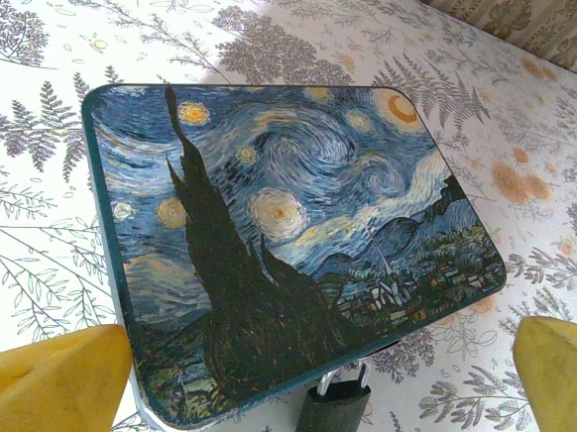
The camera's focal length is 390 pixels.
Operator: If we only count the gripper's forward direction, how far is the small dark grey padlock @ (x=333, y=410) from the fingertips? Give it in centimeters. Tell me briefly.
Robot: Still 4.4 centimetres.
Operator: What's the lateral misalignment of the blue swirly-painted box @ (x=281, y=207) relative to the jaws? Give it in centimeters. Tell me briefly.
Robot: From here, 1.5 centimetres left.
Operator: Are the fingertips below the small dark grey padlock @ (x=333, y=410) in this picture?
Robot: No.
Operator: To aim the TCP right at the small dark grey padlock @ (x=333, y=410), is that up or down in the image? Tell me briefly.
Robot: Shift down.
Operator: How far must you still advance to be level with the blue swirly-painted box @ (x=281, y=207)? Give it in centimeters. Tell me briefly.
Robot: 6.9 centimetres forward.
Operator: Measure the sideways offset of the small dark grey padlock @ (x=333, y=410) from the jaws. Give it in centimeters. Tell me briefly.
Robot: Around 0.7 centimetres right.
